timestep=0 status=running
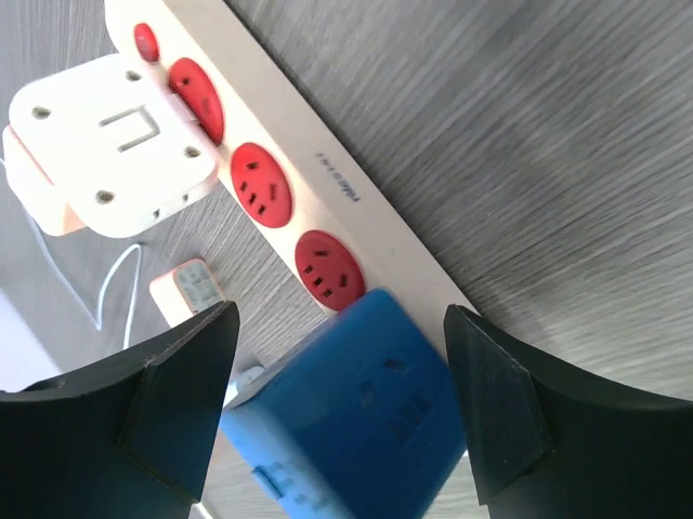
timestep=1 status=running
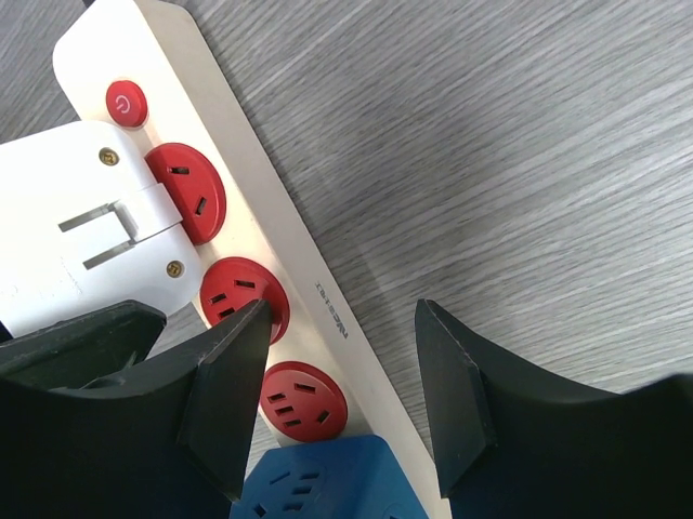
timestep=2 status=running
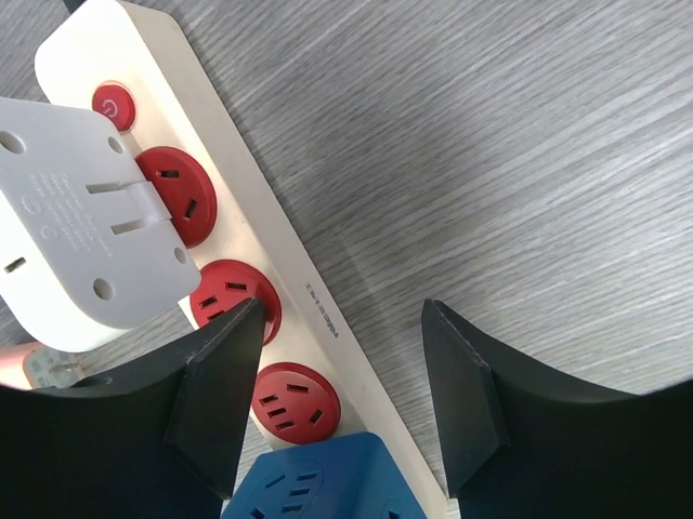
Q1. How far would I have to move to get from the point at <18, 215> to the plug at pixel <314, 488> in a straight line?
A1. 11.2 centimeters

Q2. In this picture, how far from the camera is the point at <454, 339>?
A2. 10.3 centimeters

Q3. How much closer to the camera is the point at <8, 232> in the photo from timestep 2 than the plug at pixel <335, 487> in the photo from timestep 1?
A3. 3.7 centimeters

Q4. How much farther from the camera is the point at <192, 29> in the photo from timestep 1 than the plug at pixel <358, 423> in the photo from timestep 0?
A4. 2.7 centimeters

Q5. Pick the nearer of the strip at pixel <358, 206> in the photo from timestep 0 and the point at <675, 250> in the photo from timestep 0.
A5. the point at <675, 250> in the photo from timestep 0

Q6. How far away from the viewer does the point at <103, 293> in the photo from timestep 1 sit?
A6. 12.5 centimeters

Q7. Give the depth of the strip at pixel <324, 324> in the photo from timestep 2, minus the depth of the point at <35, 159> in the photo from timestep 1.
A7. 4.5 centimeters

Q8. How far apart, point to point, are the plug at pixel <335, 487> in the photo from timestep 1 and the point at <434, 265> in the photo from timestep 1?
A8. 8.2 centimeters

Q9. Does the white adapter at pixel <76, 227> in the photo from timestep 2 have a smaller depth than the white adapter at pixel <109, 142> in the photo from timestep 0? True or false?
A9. true

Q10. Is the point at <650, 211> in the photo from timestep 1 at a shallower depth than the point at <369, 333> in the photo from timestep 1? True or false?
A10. true

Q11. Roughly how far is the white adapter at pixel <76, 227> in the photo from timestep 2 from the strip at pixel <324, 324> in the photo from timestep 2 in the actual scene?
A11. 8.9 centimeters

